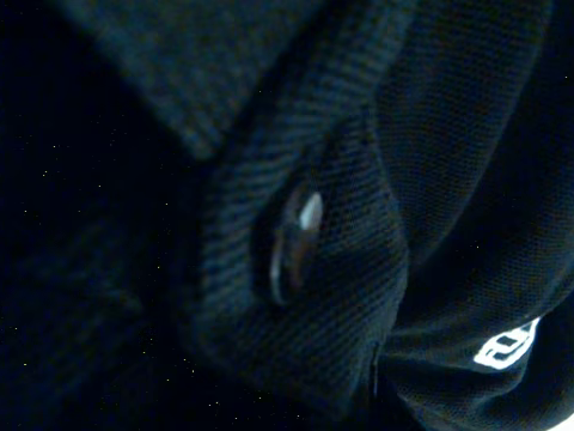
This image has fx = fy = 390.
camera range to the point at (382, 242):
0.08 m
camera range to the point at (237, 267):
0.06 m
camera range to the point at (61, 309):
0.06 m
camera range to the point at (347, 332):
0.07 m
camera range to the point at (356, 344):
0.07 m
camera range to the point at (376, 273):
0.08 m
